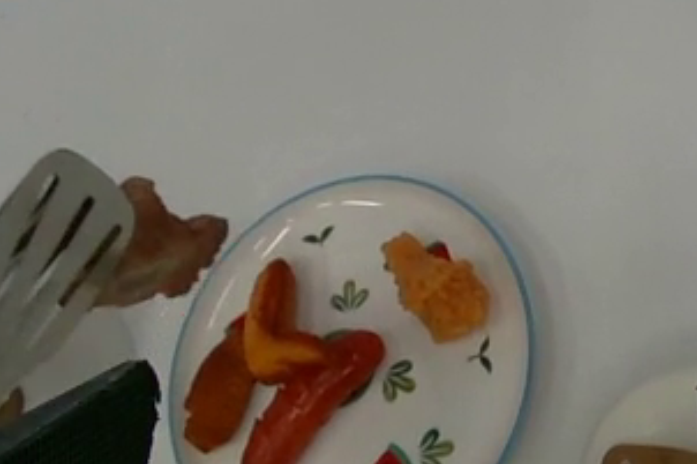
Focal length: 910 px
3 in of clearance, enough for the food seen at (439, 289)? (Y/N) Y
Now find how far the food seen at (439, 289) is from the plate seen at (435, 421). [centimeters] Roughly 6.4 cm
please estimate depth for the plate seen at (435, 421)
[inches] Roughly 17.2 in
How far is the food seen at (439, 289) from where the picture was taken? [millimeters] Roughly 434 mm
